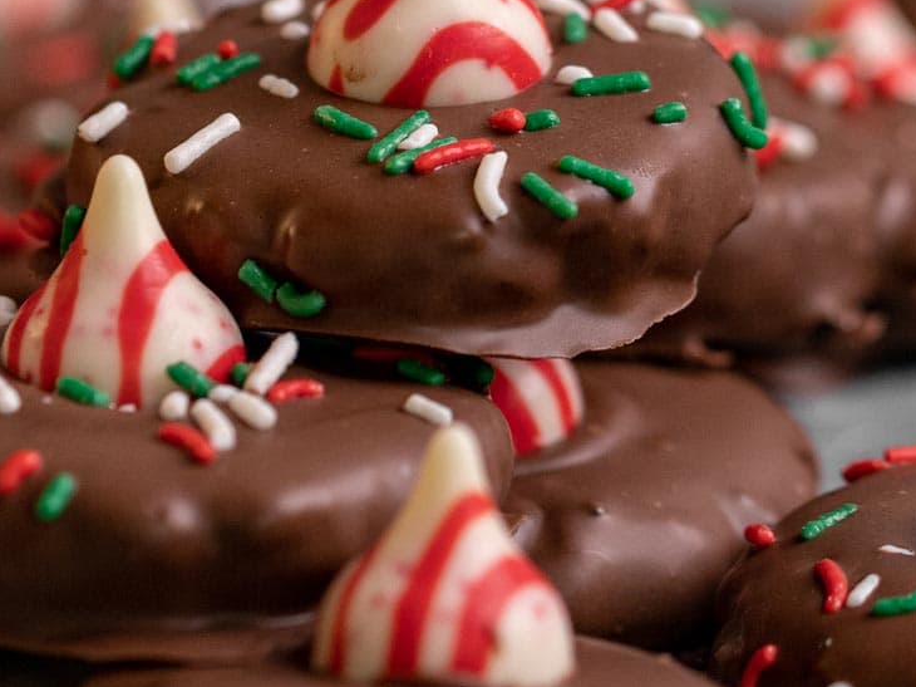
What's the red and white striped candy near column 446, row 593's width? 2.1 cm
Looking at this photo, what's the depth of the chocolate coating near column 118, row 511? 37.0 cm
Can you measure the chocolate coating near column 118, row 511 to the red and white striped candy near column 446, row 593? 2.9 cm
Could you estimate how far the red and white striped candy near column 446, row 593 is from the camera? 36.3 cm
